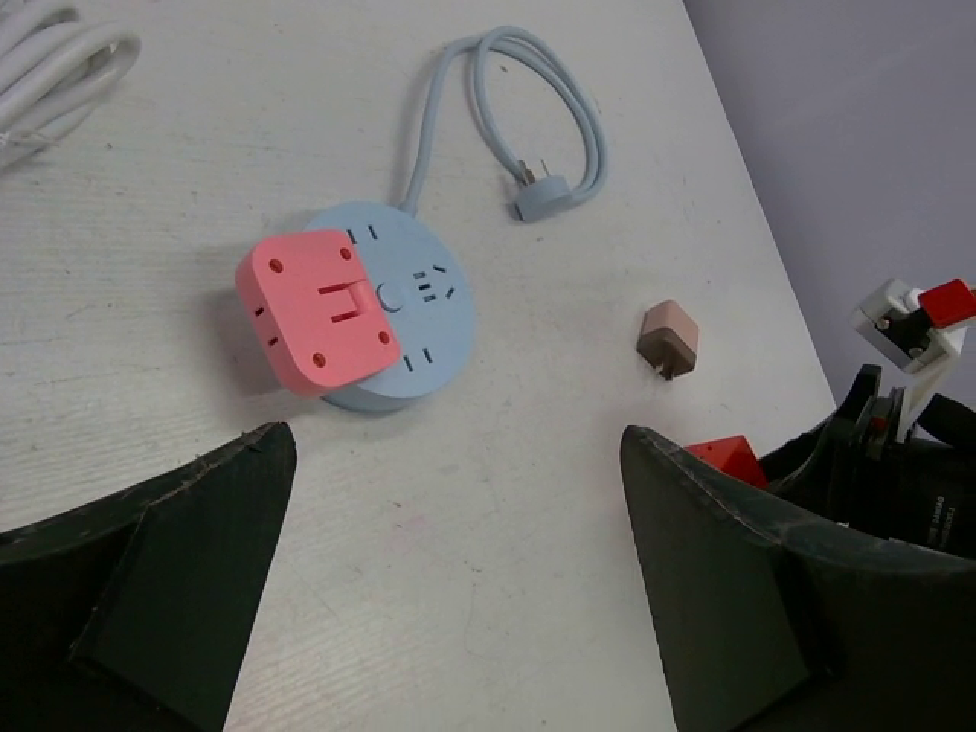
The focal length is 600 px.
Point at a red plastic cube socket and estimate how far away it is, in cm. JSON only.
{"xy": [307, 290], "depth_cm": 23.8}
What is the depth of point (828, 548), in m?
0.074
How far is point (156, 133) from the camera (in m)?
0.267
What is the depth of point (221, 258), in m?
0.271
